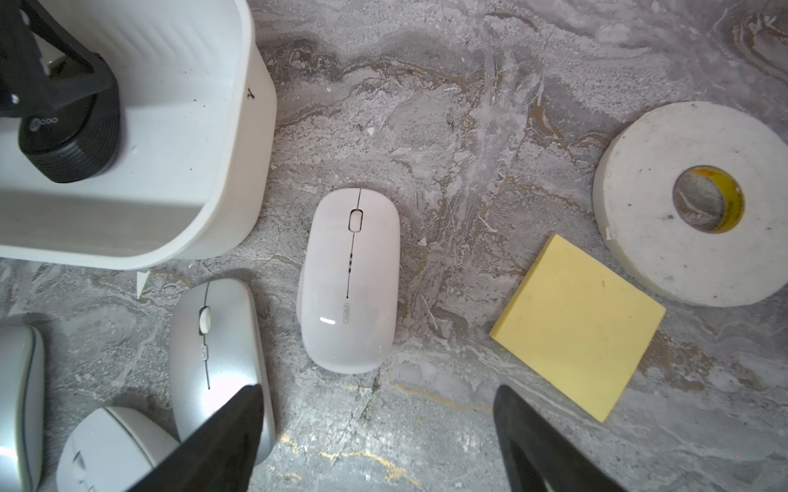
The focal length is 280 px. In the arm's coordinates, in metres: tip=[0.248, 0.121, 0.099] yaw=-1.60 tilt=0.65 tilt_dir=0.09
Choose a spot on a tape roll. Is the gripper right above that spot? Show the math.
Tape roll: at (688, 134)
Where the gripper would land: (391, 355)
Offset right in the image ≈ 0.194 m
Offset up in the image ≈ 0.134 m
Image right, in the arm's axes = (cos(yaw), sin(yaw)) = (cos(-1.60), sin(-1.60)) = (-0.029, -1.000)
Image up, in the arm's axes = (-sin(yaw), cos(yaw)) = (1.000, -0.029)
Move = offset right × image right + offset up × image up = 0.194 × (-0.029, -1.000) + 0.134 × (1.000, -0.029) = (0.128, -0.198) m
Goal = tip + move = (0.248, 0.121) + (0.128, -0.198) = (0.376, -0.077) m
Distance to move = √(0.128² + (-0.198)²) = 0.236 m
Lined up (within 0.02 m)? 0.236 ≥ 0.02, so no
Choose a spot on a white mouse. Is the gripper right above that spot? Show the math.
White mouse: at (349, 284)
Where the gripper would land: (391, 355)
Offset right in the image ≈ -0.023 m
Offset up in the image ≈ 0.040 m
Image right, in the arm's axes = (cos(yaw), sin(yaw)) = (cos(-1.60), sin(-1.60)) = (-0.029, -1.000)
Image up, in the arm's axes = (-sin(yaw), cos(yaw)) = (1.000, -0.029)
Move = offset right × image right + offset up × image up = -0.023 × (-0.029, -1.000) + 0.040 × (1.000, -0.029) = (0.041, 0.022) m
Goal = tip + move = (0.248, 0.121) + (0.041, 0.022) = (0.289, 0.143) m
Distance to move = √(0.041² + 0.022²) = 0.047 m
Lined up (within 0.02 m)? 0.047 ≥ 0.02, so no
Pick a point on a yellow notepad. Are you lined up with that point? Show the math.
Yellow notepad: at (578, 323)
Where the gripper would land: (391, 355)
Offset right in the image ≈ 0.116 m
Offset up in the image ≈ 0.019 m
Image right, in the arm's axes = (cos(yaw), sin(yaw)) = (cos(-1.60), sin(-1.60)) = (-0.029, -1.000)
Image up, in the arm's axes = (-sin(yaw), cos(yaw)) = (1.000, -0.029)
Move = offset right × image right + offset up × image up = 0.116 × (-0.029, -1.000) + 0.019 × (1.000, -0.029) = (0.016, -0.117) m
Goal = tip + move = (0.248, 0.121) + (0.016, -0.117) = (0.264, 0.004) m
Distance to move = √(0.016² + (-0.117)²) = 0.118 m
Lined up (within 0.02 m)? 0.118 ≥ 0.02, so no
